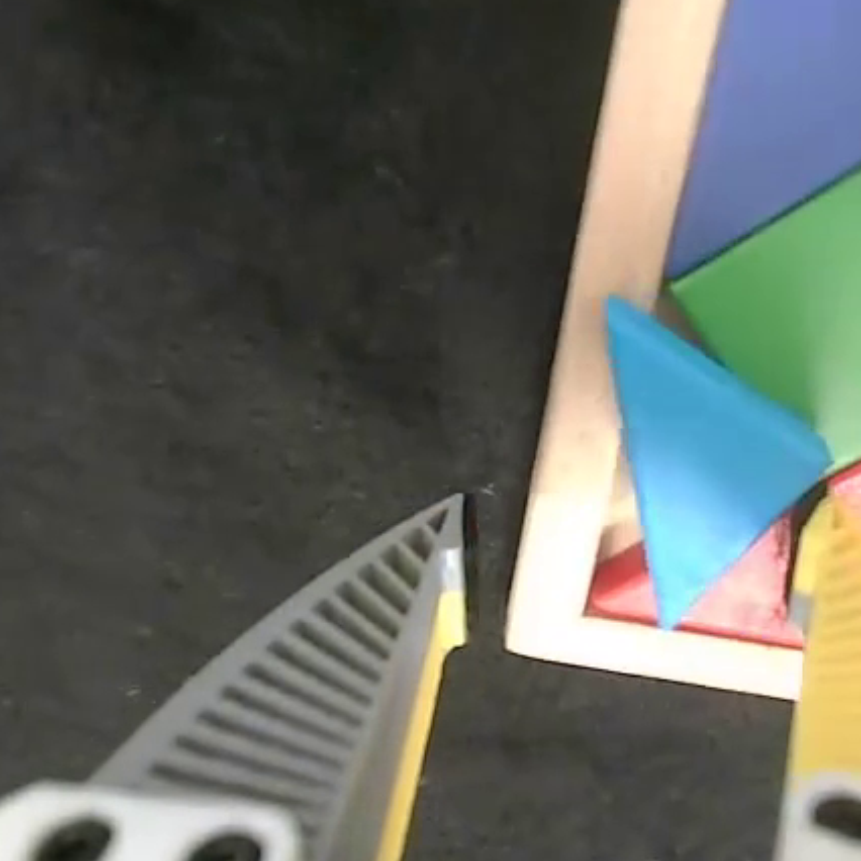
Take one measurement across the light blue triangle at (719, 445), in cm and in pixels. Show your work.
Real span: about 2.4 cm
Endpoints: (632, 464), (810, 426)
Span in the image = sqrt((810 - 632)^2 + (464 - 426)^2) = 182 px
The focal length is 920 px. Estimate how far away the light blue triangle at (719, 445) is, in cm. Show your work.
Distance = focal length * real span / span in the image = 920 * 2.4 / 182 = 12.1 cm
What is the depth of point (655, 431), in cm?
11.7
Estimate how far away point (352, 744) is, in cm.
8.4
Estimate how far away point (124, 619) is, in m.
0.15
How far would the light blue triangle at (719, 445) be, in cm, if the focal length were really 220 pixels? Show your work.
Distance = focal length * real span / span in the image = 220 * 2.4 / 182 = 2.9 cm
